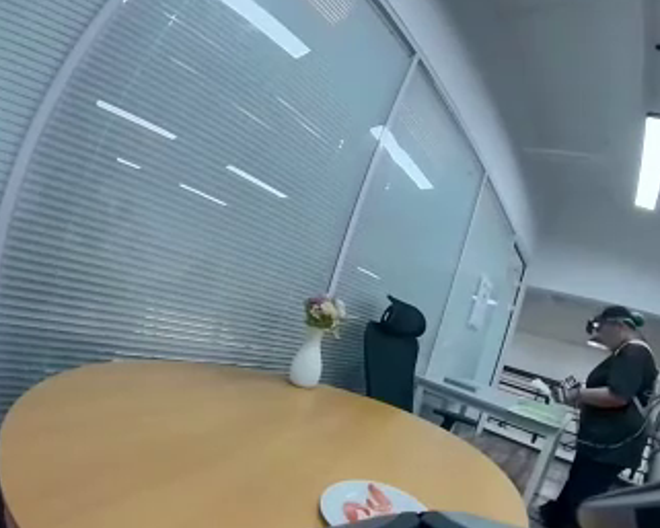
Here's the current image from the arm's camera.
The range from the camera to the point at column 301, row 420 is 0.64 meters.
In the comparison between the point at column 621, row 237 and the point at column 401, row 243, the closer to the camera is the point at column 401, row 243.
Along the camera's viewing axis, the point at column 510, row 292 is 3.21 meters out.
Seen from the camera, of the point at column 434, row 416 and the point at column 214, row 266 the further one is the point at column 434, row 416.
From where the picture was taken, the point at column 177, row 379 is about 0.72 meters away.
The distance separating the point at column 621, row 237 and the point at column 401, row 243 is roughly 3.30 meters.
